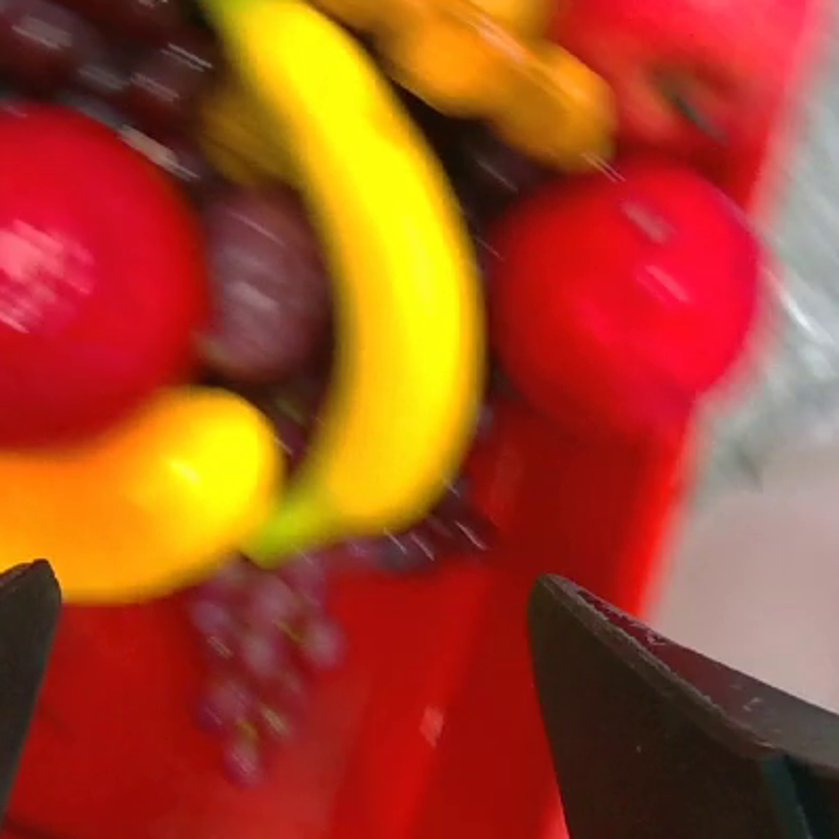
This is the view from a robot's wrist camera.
1. If a robot sorting these two by position mixed up its rule and ordered them left-to-right instead of right-to-left, which comes first, the dark red tomato near (32,279) or the yellow banana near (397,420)?
The dark red tomato
2. Turned a quarter turn counterclockwise, would the yellow banana sit above the dark red tomato near (32,279) in the picture?
Yes
